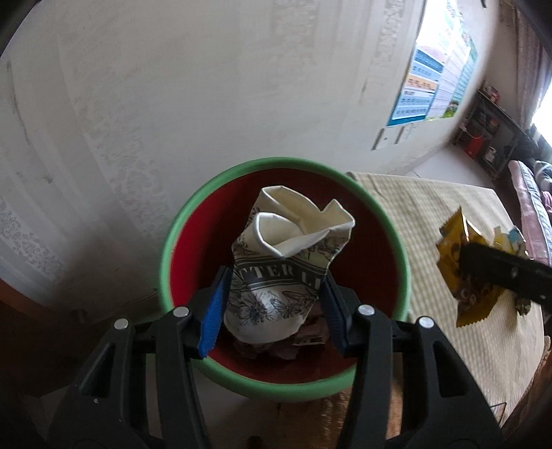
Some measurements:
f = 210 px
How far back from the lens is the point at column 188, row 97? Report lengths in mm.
approx. 221 mm

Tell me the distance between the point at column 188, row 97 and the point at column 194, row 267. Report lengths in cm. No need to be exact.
approx. 21 cm

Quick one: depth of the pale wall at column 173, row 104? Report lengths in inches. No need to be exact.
approx. 8 in

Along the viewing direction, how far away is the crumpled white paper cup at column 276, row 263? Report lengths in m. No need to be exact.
approx. 0.10 m

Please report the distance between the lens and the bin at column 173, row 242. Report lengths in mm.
approx. 188 mm

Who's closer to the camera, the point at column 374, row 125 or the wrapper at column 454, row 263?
the wrapper at column 454, row 263

